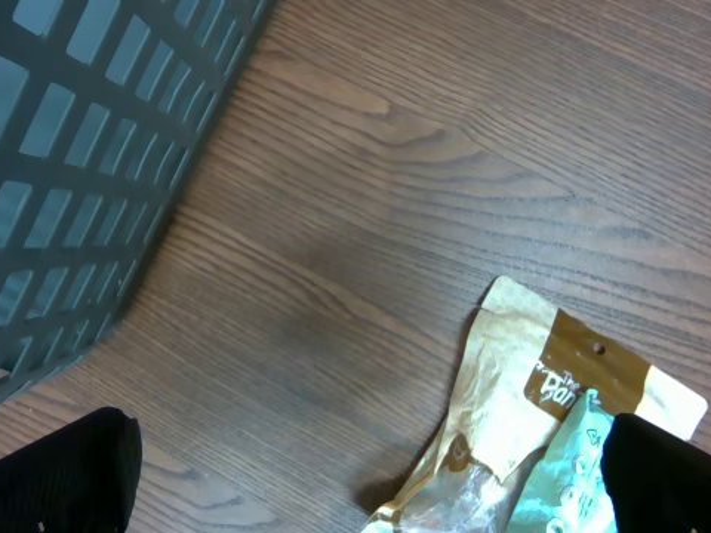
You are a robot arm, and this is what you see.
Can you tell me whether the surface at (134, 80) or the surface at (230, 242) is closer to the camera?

The surface at (134, 80).

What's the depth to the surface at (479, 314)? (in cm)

30.5 centimetres.

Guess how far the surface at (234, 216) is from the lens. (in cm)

33.0 centimetres.

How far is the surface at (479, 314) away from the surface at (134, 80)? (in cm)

22.7 centimetres.

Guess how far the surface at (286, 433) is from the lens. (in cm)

33.0 centimetres.

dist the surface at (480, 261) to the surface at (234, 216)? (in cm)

16.8 centimetres.

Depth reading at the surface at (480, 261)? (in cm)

31.4 centimetres.

